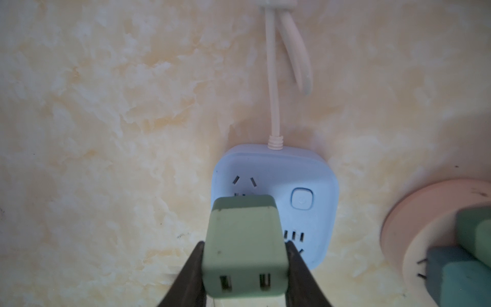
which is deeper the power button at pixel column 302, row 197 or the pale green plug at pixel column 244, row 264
The power button.
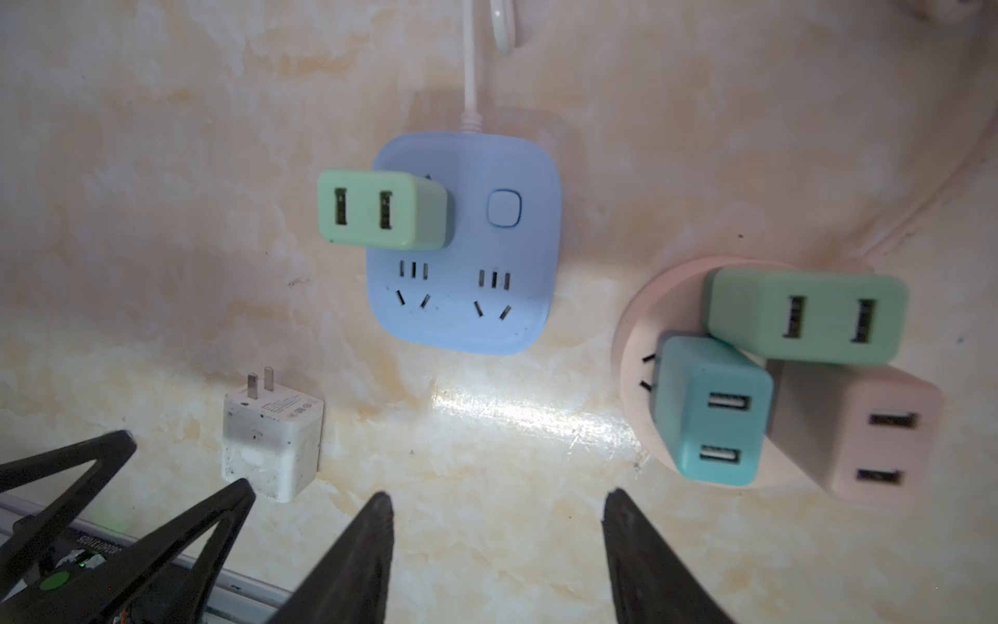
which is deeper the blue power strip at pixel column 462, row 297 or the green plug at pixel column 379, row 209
The blue power strip.
